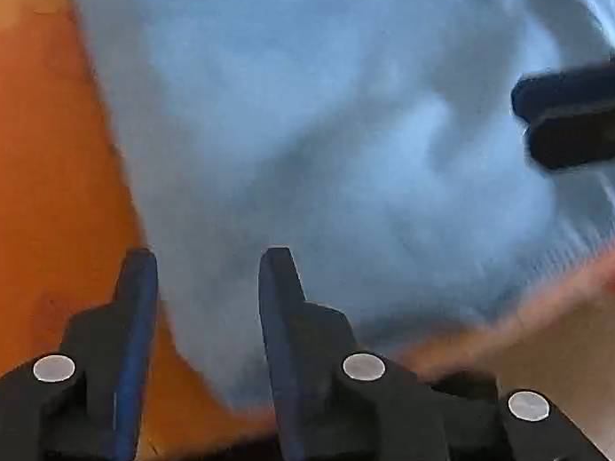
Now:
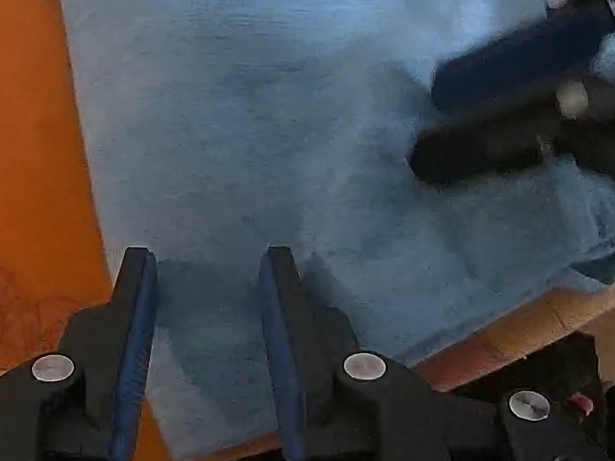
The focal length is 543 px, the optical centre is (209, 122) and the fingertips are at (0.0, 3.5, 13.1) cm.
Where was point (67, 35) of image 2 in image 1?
[106, 119]
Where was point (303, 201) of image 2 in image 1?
[291, 242]
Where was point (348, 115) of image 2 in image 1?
[320, 188]
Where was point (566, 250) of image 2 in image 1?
[467, 296]
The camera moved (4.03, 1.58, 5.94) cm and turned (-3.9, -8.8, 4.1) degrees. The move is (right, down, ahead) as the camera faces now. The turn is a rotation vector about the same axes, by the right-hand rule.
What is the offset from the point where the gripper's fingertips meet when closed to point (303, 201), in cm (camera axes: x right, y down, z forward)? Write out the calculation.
Match in image 1: (291, 242)
Lens distortion: small
Corrected for the turn = (291, 242) rotated by (3.9, 8.8, -4.1) degrees = (385, 198)
Disparity in x = 385 - 303 = 82 px
Pixels from centre = 385 - 209 = 176 px
Depth = (focal length * move right - pixels from centre * move ahead) / disparity = (543 * 4.03 - 176 * 5.94) / 82 = (2188.29 - 1045.44) / 82 = 1142.85 / 82 = 13.9 cm
Right of the camera = (x - centre x) * depth / focal length = (303 - 209) * 13.9 / 543 = 2.4 cm
Down from the camera = (y - centre y) * depth / focal length = (201 - 122) * 13.9 / 543 = 2.0 cm
From the fingertips = (right, down, depth) - fingertips = (2.4, 2.0, 13.9) - (0.0, 3.5, 13.1) = (2.4, -1.5, 0.8) cm
Would the fingertips close on that exact spot? maybe
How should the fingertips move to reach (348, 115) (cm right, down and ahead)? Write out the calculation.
Match in image 1: (320, 188)
Lens distortion: small
Corrected for the turn = (320, 188) rotated by (3.9, 8.8, -4.1) degrees = (413, 141)
Disparity in x = 413 - 348 = 65 px
Pixels from centre = 413 - 209 = 204 px
Depth = (focal length * move right - pixels from centre * move ahead) / disparity = (543 * 4.03 - 204 * 5.94) / 65 = (2188.29 - 1211.76) / 65 = 976.53 / 65 = 15.0 cm
Right of the camera = (x - centre x) * depth / focal length = (348 - 209) * 15.0 / 543 = 3.8 cm
Down from the camera = (y - centre y) * depth / focal length = (115 - 122) * 15.0 / 543 = -0.2 cm
From the fingertips = (right, down, depth) - fingertips = (3.8, -0.2, 15.0) - (0.0, 3.5, 13.1) = (3.8, -3.7, 1.9) cm
Would the fingertips close on that exact spot? no
